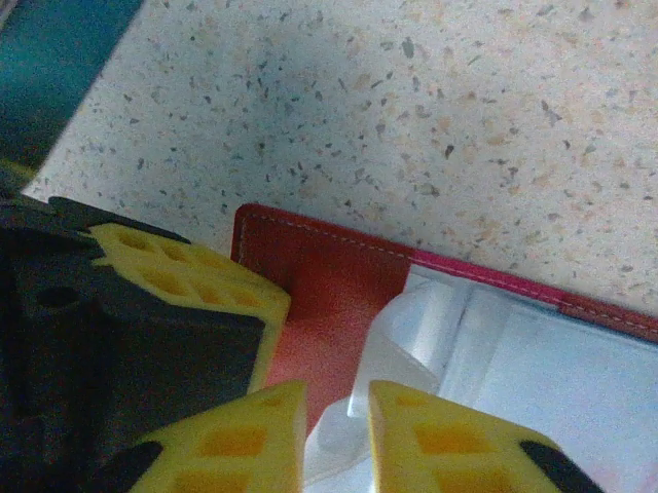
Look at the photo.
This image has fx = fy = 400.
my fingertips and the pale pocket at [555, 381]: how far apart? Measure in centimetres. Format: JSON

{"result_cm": 6.5}

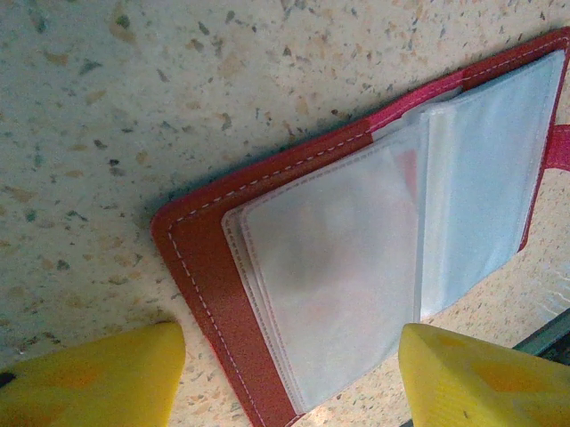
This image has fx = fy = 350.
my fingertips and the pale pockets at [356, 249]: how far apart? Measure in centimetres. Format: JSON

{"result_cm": 3.2}

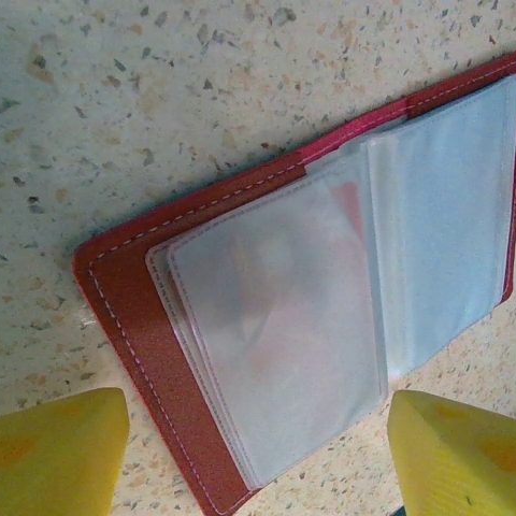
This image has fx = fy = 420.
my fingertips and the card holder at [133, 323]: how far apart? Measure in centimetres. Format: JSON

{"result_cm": 3.4}

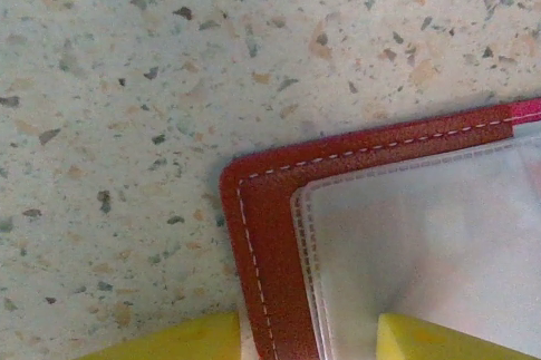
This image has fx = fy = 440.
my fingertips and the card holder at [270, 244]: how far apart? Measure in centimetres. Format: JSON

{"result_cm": 2.4}

